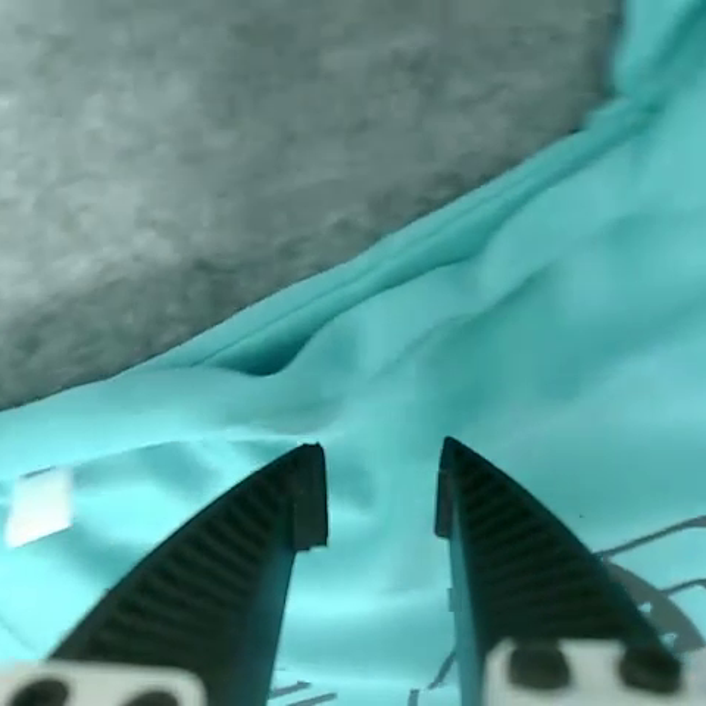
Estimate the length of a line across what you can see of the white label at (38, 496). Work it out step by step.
Physical size ≈ 1.3 cm
Edge pixels: (38, 472), (38, 539)
Apparent size = 539 − 472 = 67 px
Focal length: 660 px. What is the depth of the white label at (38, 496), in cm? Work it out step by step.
Distance from the camera = focal length × physical size / apparent size = 660 × 1.3 / 67 = 12.8 cm
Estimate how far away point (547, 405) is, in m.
0.137
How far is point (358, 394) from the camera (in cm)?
13.3
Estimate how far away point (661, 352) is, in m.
0.134
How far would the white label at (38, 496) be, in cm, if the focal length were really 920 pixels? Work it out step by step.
Distance from the camera = focal length × physical size / apparent size = 920 × 1.3 / 67 = 17.9 cm
